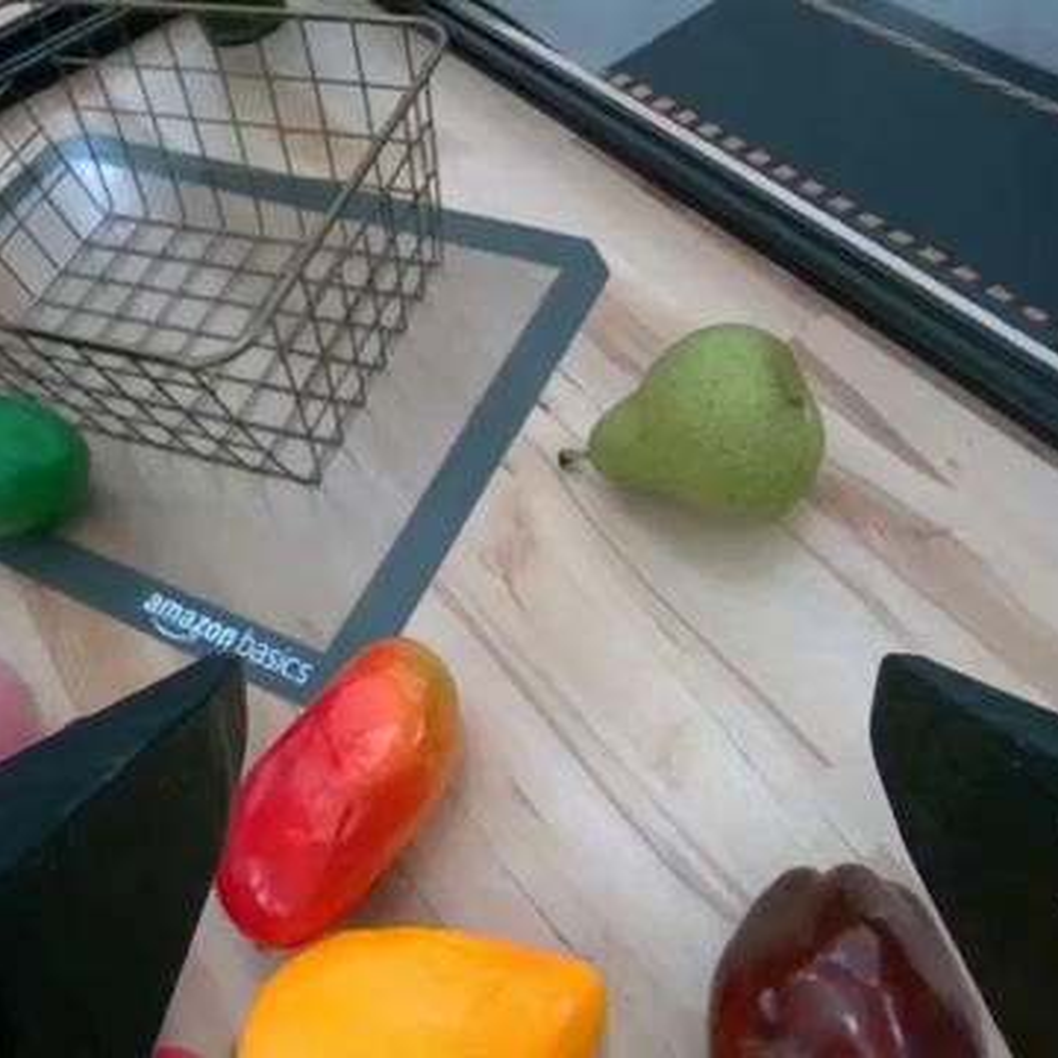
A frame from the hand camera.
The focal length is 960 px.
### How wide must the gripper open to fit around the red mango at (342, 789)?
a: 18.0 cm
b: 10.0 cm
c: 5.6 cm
c

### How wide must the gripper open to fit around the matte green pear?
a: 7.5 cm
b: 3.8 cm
a

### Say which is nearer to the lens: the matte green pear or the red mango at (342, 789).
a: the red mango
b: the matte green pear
a

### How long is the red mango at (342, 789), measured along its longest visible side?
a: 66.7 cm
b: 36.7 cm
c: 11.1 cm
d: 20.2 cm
c

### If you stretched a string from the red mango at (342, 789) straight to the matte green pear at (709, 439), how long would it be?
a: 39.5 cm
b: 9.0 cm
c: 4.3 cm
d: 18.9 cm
d

